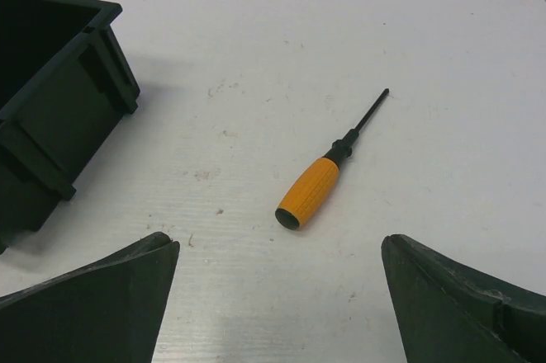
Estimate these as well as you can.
Of right or left, which half of the picture lacks the thin dark shaft?
a) left b) right
-> a)
If I flick the thin dark shaft sideways toward whichever left-or-right border of the image is closest, does it go right or left?
a) right b) left
-> a)
